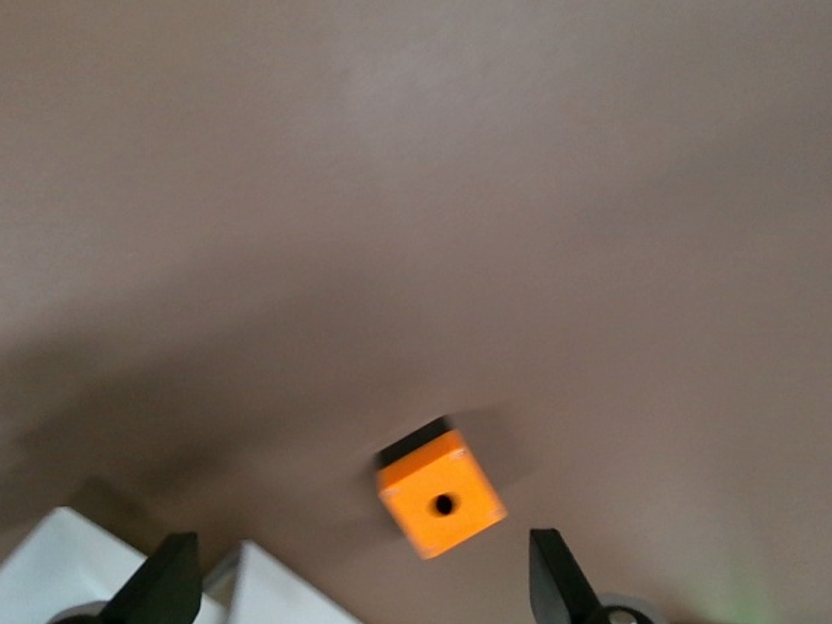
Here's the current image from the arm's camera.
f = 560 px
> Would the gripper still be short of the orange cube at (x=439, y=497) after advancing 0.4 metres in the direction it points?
No
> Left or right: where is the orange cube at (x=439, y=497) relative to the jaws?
right
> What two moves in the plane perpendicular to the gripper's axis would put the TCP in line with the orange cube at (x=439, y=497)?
Right: 0.045 metres, down: 0.108 metres
